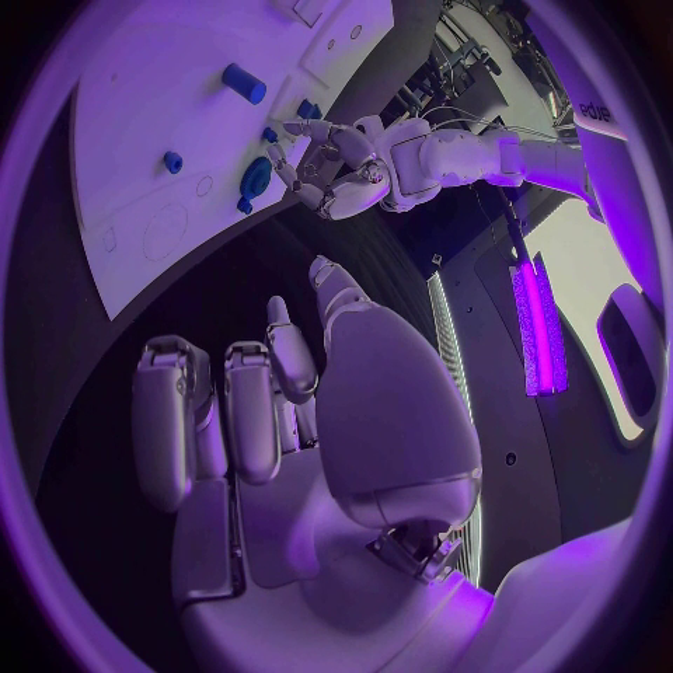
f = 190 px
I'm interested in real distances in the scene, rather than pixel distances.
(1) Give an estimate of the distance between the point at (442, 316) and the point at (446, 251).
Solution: 101.7 cm.
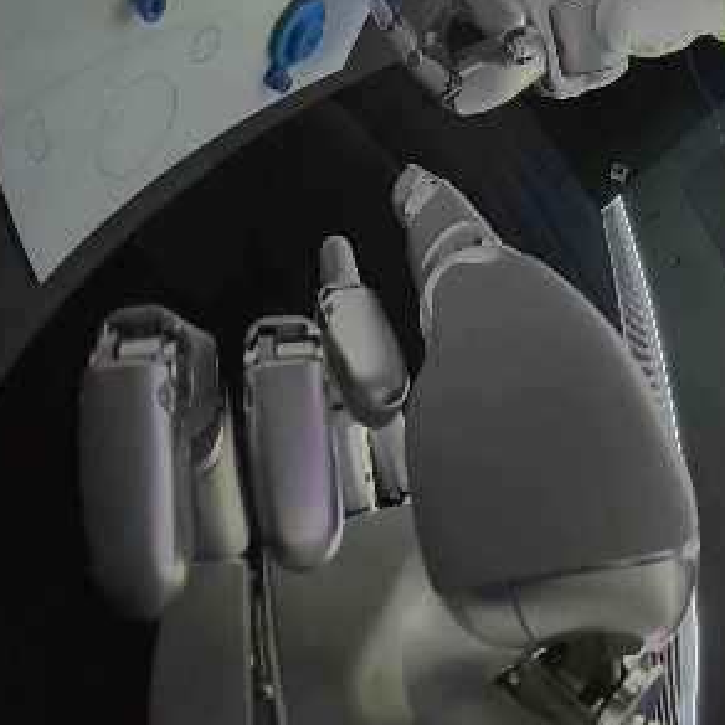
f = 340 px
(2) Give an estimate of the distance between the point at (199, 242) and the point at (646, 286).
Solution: 277.1 cm.
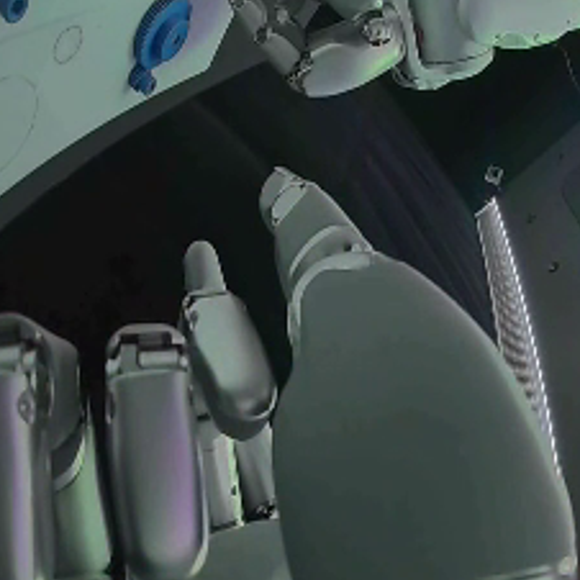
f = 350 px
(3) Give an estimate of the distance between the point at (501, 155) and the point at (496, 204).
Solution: 40.4 cm.
